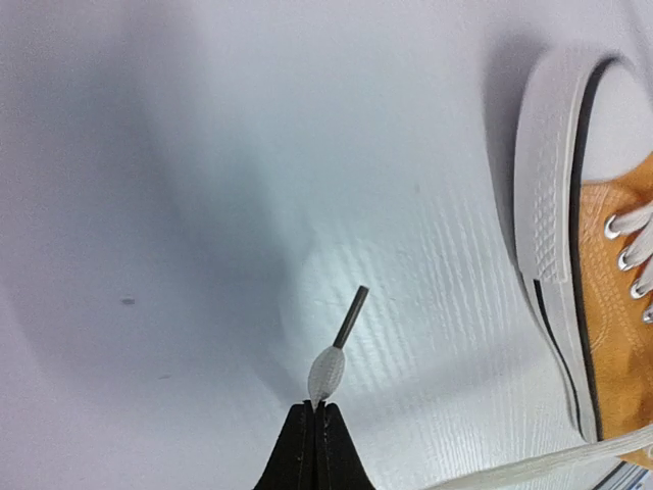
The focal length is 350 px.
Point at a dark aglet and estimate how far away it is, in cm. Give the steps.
Pixel: (351, 314)
Endpoints: (337, 347), (365, 286)
Span in pixels = sqrt((365 - 337)^2 + (347 - 286)^2) = 67 px
Actual span: about 2.5 cm
Depth = focal length * actual span / span in pixels = 350 * 2.5 / 67 = 13.1 cm
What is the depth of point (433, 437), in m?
0.140
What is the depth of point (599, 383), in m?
0.119
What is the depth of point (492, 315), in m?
0.134
